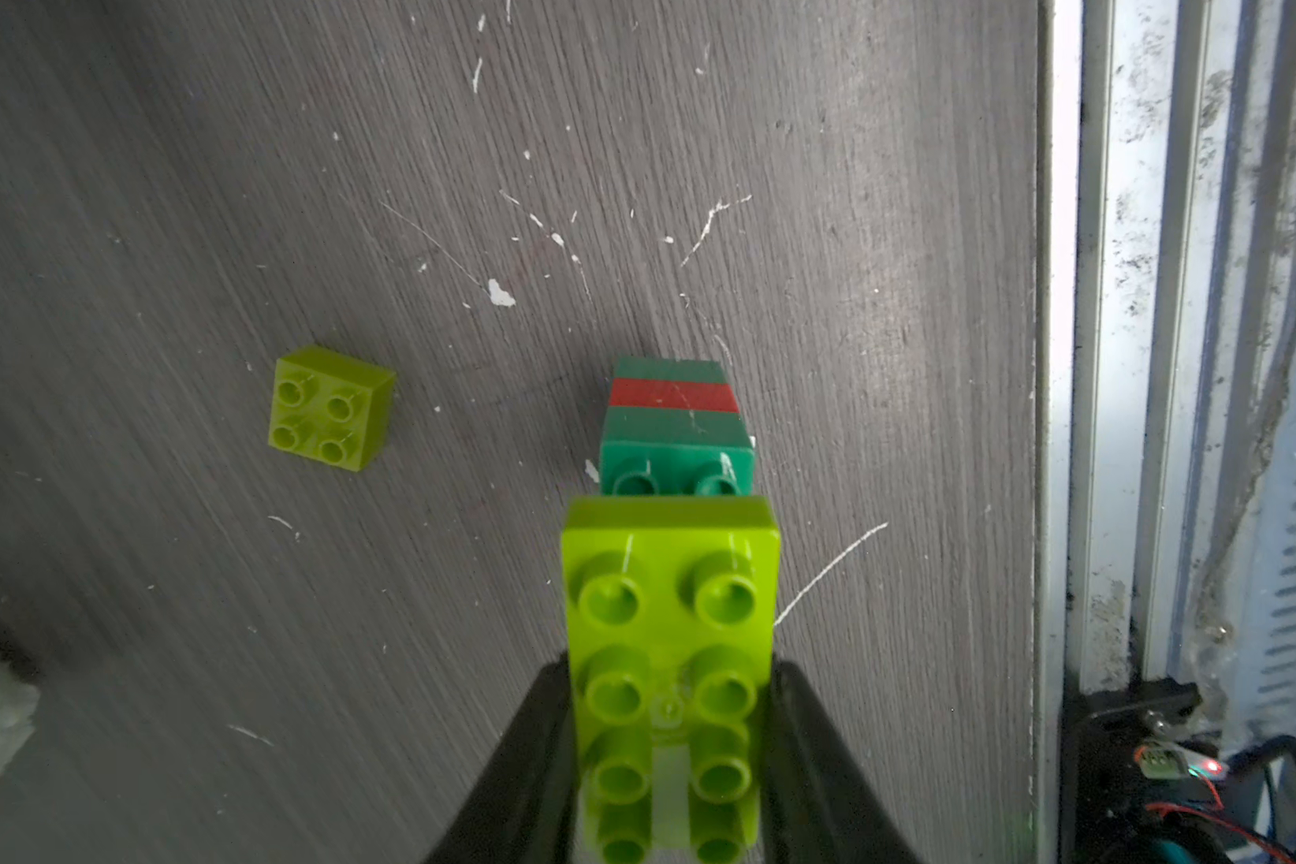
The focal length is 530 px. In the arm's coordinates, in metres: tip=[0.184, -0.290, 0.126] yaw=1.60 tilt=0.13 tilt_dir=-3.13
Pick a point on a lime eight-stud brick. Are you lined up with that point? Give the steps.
Lime eight-stud brick: at (671, 679)
Spot straight below the gripper: (660, 696)
Gap right in the picture ≈ 0.002 m
Gap up in the picture ≈ 0.018 m
Picture right, in the arm's axes = (cos(yaw), sin(yaw)) = (cos(1.60), sin(1.60)) = (-0.029, 1.000)
Picture up, in the arm's axes = (-sin(yaw), cos(yaw)) = (-1.000, -0.029)
Move = gap right × picture right + gap up × picture up = 0.002 × (-0.029, 1.000) + 0.018 × (-1.000, -0.029) = (-0.018, 0.001) m
New position = tip + move = (0.184, -0.290) + (-0.018, 0.001) = (0.166, -0.289) m
Distance to move = √((-0.018)² + 0.001²) = 0.018 m
Lined up (within 0.02 m)? 0.018 < 0.02, so yes
